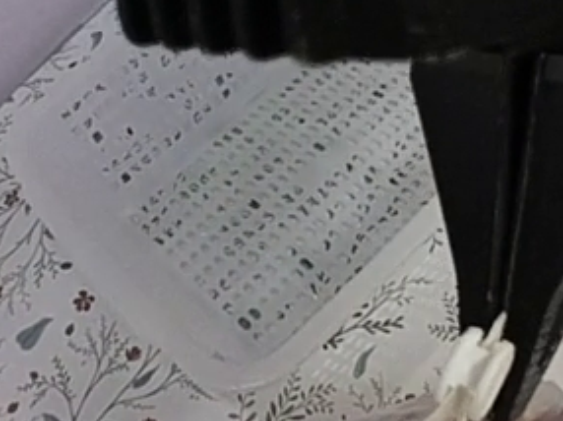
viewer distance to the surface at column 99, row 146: 547 millimetres.
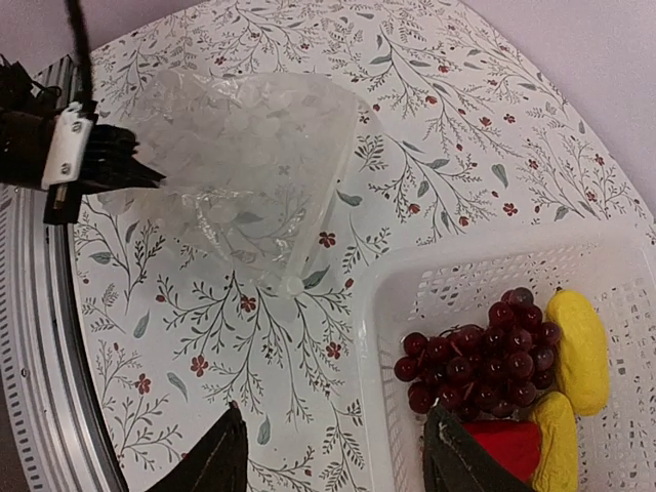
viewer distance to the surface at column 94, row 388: 276 millimetres.
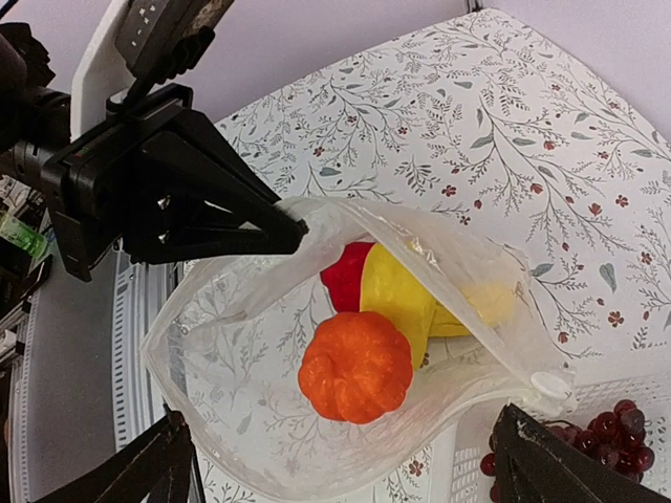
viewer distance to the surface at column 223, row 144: 152 millimetres.
